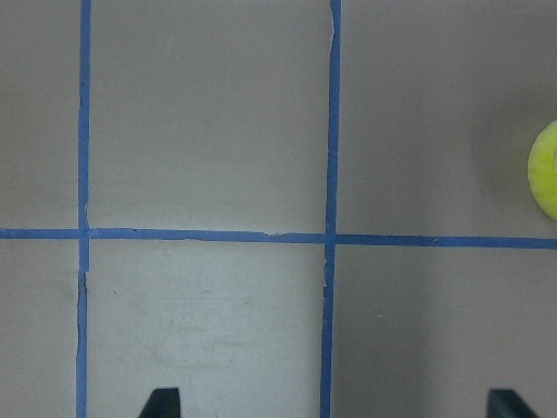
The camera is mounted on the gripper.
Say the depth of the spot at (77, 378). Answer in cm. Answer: Maybe 49.6 centimetres.
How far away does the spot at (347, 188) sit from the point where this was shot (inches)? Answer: The spot at (347, 188) sits about 19.0 inches away.
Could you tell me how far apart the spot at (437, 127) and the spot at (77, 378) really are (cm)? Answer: roughly 42.6 centimetres
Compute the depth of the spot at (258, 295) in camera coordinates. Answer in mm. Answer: 488 millimetres, roughly.
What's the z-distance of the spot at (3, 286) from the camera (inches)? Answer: 19.6 inches from the camera.
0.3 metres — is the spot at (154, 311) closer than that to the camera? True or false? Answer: false
